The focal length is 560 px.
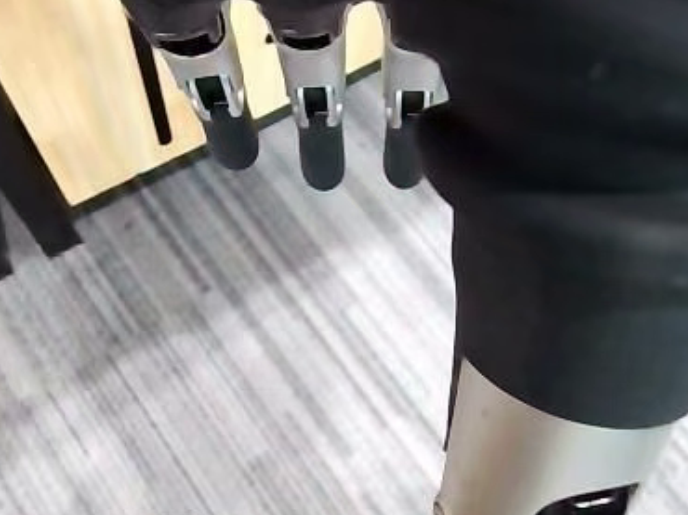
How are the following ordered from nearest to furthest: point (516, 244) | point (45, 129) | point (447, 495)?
point (516, 244) → point (447, 495) → point (45, 129)

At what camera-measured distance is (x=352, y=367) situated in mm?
662

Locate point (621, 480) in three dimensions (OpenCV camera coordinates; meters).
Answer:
(0.039, 0.031, 0.074)

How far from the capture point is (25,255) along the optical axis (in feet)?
2.272

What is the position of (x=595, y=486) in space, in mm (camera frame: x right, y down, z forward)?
(35, 32, 74)

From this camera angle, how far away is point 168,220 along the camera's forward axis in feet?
2.399

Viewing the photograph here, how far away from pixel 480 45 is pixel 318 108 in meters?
0.134

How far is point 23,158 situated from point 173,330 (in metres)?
0.230

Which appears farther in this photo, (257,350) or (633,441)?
(257,350)

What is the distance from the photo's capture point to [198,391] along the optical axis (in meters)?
0.634

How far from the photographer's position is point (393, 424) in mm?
634

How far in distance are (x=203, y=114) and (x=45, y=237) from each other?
0.569m

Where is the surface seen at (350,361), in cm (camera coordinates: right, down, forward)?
(0.8, 12.6, 66.6)

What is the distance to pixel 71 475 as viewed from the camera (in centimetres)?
58.3

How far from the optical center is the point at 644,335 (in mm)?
61

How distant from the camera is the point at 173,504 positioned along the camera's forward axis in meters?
0.577

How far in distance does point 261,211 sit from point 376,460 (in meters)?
0.349

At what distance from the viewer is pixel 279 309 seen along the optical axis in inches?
27.14

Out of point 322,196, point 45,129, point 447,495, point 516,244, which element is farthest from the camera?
point 322,196

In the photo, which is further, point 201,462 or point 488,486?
point 201,462

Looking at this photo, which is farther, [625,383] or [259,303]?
[259,303]

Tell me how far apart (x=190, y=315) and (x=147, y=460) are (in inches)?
6.70

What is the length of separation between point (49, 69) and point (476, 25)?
1.755ft
